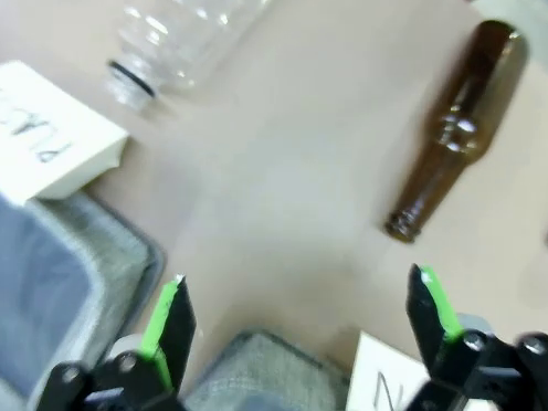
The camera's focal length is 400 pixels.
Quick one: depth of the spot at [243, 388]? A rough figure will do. 0.19 m.
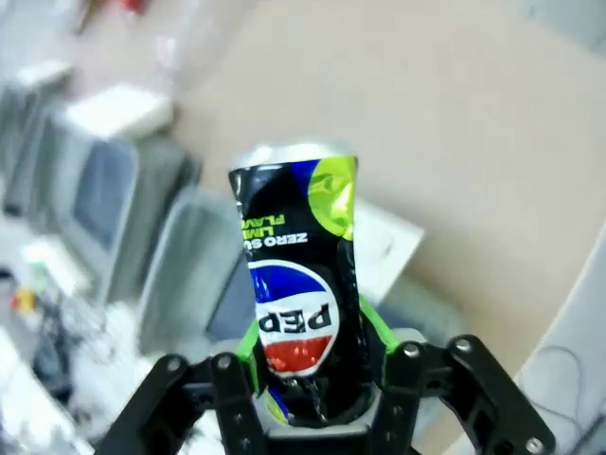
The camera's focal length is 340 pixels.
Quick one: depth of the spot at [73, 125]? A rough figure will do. 0.37 m.
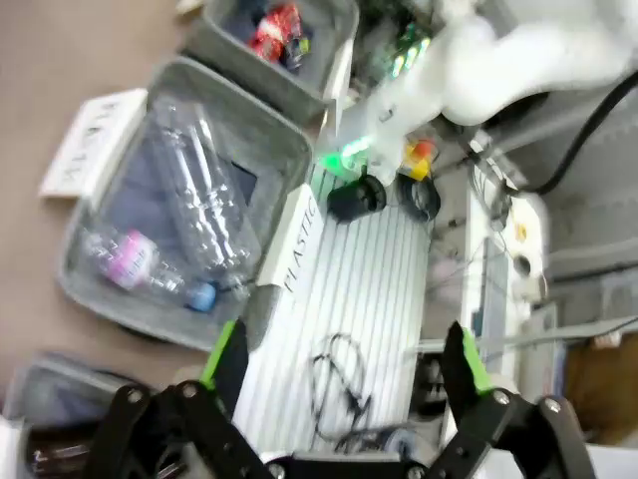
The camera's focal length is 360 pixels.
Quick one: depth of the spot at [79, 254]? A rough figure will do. 0.30 m.
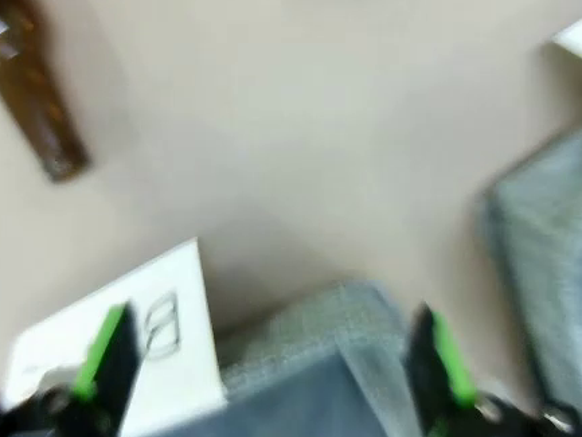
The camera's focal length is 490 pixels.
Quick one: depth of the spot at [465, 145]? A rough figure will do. 0.27 m.
